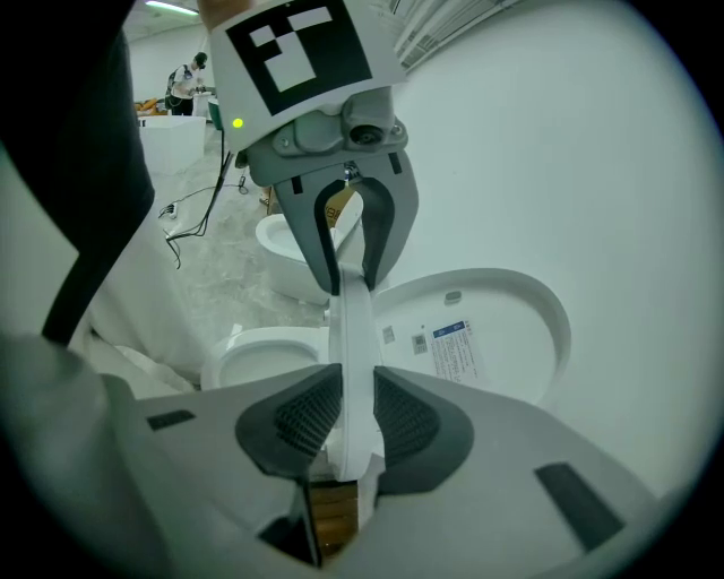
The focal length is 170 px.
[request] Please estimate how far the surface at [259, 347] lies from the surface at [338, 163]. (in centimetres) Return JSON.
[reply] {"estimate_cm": 65.3}
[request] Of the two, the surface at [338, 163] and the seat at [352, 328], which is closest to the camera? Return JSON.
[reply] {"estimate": "surface at [338, 163]"}
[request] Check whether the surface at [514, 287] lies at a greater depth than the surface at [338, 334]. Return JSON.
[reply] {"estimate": true}
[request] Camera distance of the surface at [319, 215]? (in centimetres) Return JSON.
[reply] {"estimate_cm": 11.1}
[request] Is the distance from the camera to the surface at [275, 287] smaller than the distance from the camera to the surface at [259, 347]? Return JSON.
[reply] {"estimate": false}
